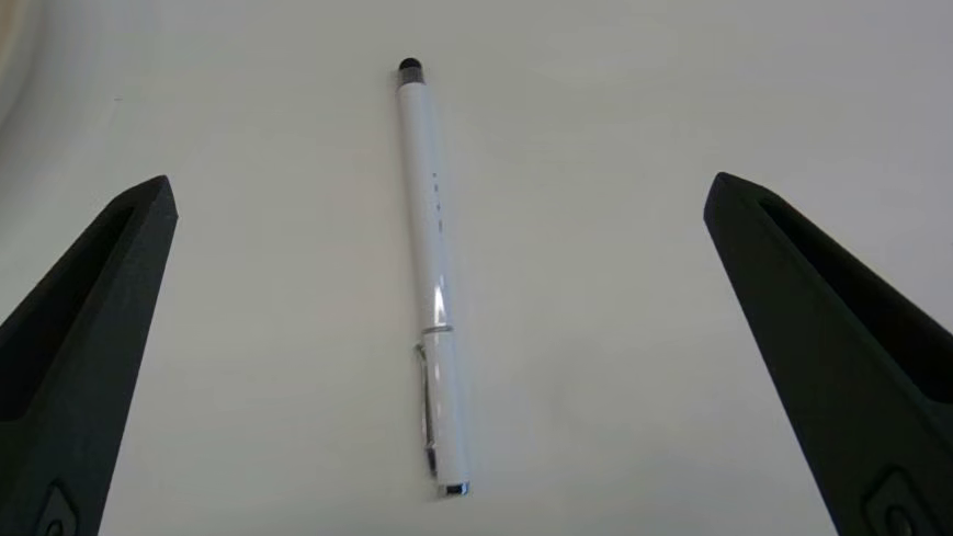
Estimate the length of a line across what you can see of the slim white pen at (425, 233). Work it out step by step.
Real size ≈ 14.5 cm
Edges: (409, 58), (449, 496)
Size in the image = sqrt((449 - 409)^2 + (496 - 58)^2) = 440 px
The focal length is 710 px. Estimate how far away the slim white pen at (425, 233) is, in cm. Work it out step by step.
Distance = focal length * real size / size in the image = 710 * 14.5 / 440 = 23.4 cm
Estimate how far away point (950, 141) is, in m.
0.260
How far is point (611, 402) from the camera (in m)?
0.222
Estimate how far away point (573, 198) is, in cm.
24.2
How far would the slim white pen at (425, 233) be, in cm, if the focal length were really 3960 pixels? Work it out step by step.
Distance = focal length * real size / size in the image = 3960 * 14.5 / 440 = 130.5 cm
